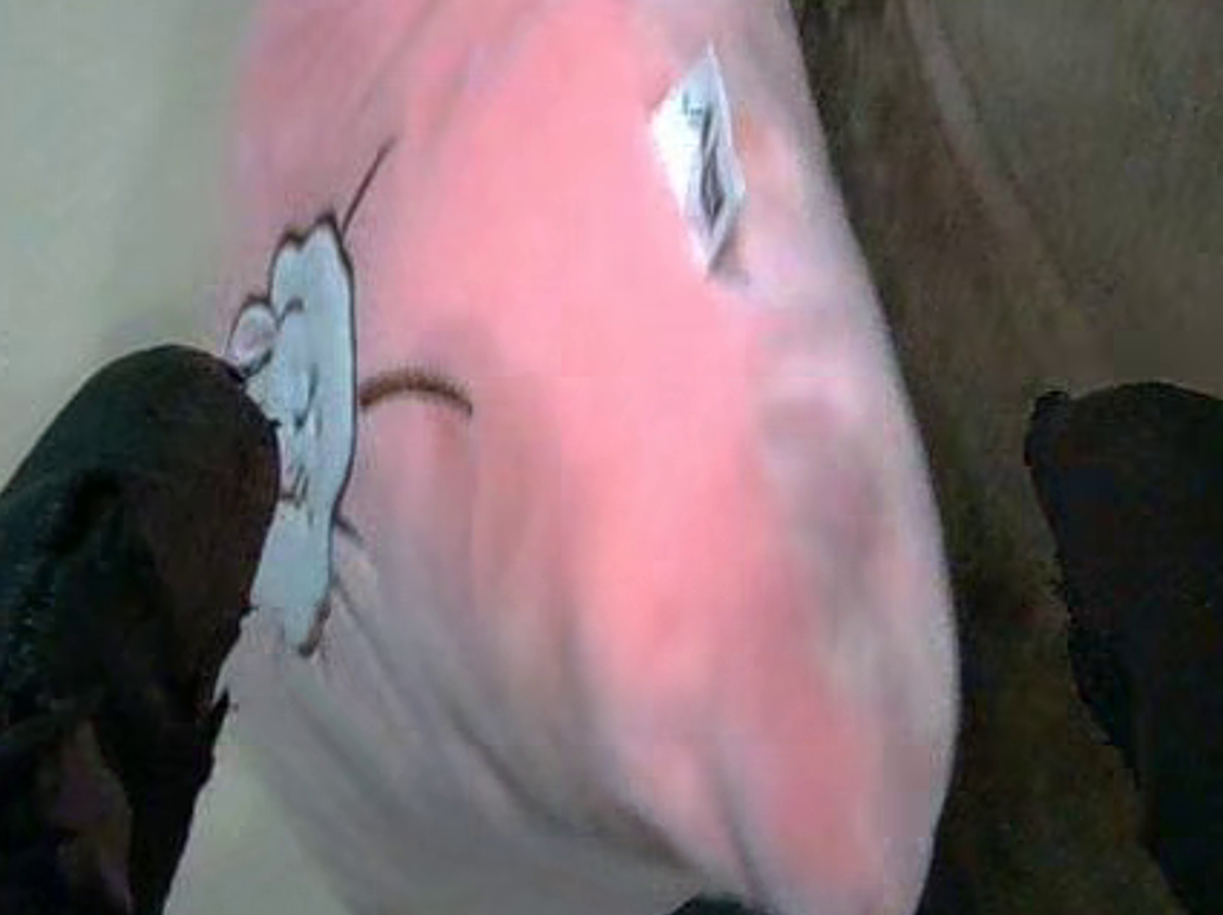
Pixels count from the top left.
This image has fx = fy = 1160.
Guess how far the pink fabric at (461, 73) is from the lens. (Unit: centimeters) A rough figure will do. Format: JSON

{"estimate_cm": 19}

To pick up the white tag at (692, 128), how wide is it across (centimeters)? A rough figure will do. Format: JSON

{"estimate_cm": 1}

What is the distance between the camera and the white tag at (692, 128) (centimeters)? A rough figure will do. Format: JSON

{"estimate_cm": 16}

